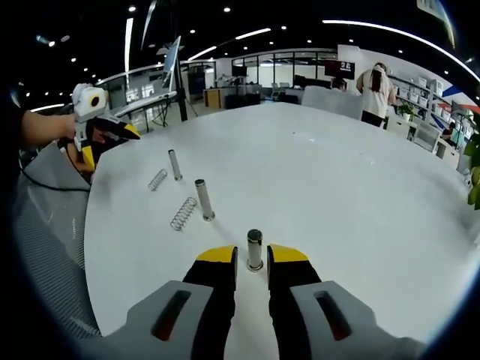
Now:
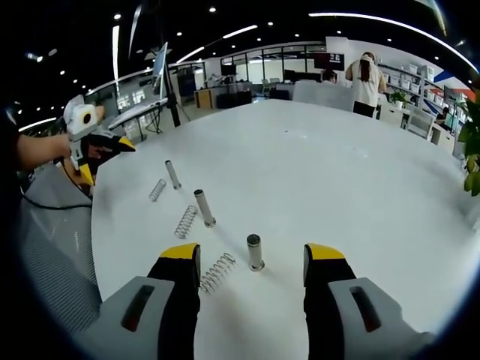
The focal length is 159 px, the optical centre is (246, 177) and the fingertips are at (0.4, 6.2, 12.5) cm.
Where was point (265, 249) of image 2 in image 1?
[264, 247]
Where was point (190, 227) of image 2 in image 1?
[188, 219]
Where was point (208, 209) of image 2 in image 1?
[208, 202]
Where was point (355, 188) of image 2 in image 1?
[360, 193]
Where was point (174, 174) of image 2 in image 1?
[176, 164]
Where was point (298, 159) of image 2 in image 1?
[304, 161]
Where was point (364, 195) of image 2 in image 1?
[368, 201]
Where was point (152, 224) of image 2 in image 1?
[149, 213]
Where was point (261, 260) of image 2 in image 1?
[260, 260]
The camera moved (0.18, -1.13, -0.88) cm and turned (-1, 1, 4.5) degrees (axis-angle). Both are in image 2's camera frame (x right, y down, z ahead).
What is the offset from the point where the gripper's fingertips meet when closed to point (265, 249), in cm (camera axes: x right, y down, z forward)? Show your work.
In image 1: (264, 247)
Lens distortion: small
With the camera's turn undone = (264, 247) rotated by (1, -1, -4.5) degrees = (266, 242)
Parallax in y = 242 - 249 = -7 px, too small to triangulate
Depth by eye ≈ 17.4 cm
Right of the camera ≈ 2.2 cm
Down from the camera ≈ 8.5 cm
From the fingertips = (right, down, depth) - fingertips = (2.2, 8.5, 17.4) - (0.4, 6.2, 12.5) = (1.8, 2.3, 4.9) cm
Between the fingers? no
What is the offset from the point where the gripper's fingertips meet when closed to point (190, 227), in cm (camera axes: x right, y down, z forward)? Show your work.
In image 1: (188, 219)
Lens distortion: small
With the camera's turn undone = (188, 219) rotated by (1, -1, -4.5) degrees = (189, 221)
Parallax in y = 221 - 227 = -6 px, too small to triangulate
Depth by eye ≈ 20.9 cm
Right of the camera ≈ -7.9 cm
Down from the camera ≈ 7.2 cm
From the fingertips = (right, down, depth) - fingertips = (-7.9, 7.2, 20.9) - (0.4, 6.2, 12.5) = (-8.3, 1.0, 8.4) cm
Between the fingers? no
